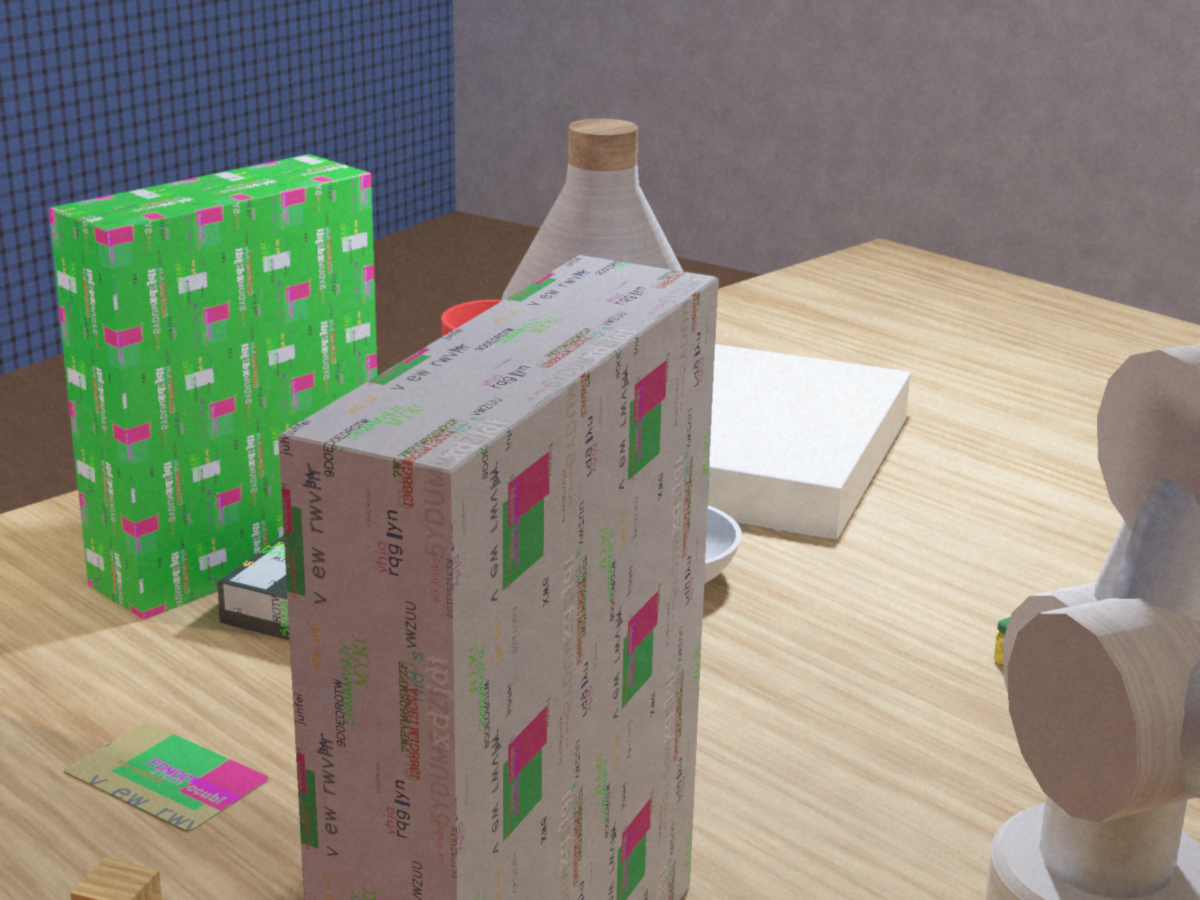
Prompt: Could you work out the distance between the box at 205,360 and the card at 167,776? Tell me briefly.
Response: About 23.8 cm apart.

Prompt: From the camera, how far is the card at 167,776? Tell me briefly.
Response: 87.4 cm from the camera.

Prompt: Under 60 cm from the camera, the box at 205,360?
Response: No

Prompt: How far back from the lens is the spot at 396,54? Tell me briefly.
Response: 468.3 cm or so.

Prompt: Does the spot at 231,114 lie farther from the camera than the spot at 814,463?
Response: Yes

